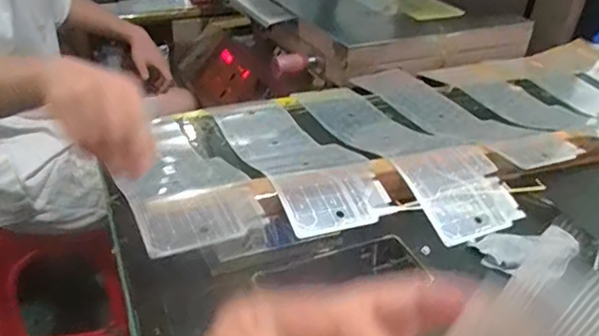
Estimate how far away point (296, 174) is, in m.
0.700
